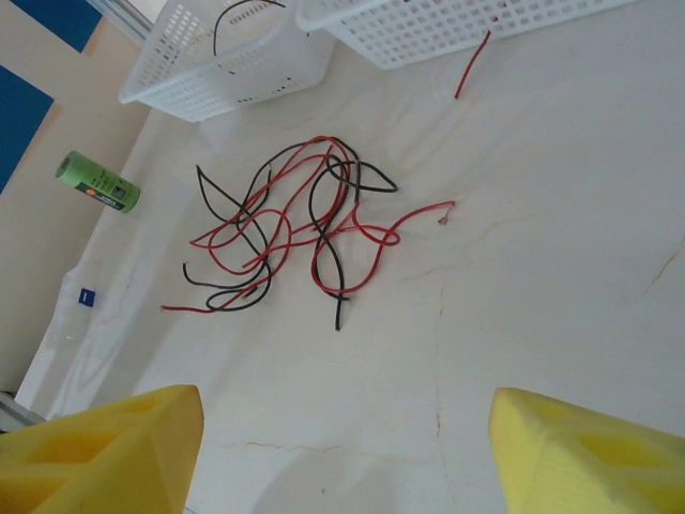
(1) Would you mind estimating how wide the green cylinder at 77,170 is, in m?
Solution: 0.047
